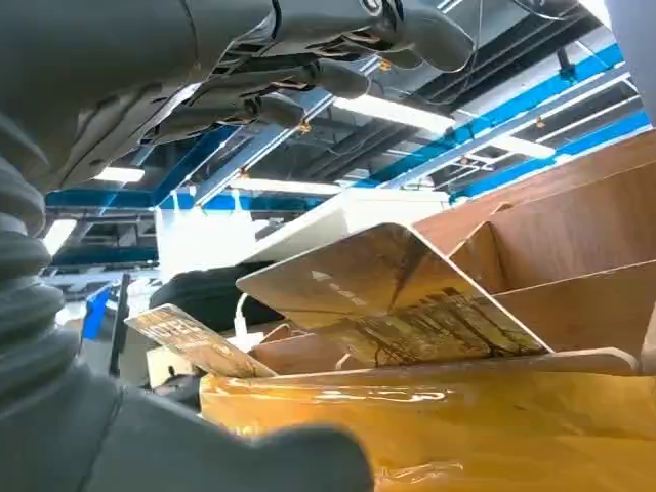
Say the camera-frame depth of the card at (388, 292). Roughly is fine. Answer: About 9cm.
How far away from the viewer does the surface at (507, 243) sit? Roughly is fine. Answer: About 23cm.
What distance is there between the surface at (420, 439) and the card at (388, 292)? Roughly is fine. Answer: About 5cm.
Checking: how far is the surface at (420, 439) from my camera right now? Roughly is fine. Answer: About 11cm.
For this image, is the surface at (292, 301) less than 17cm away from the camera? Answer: Yes.
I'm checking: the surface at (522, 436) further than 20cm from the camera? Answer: No.
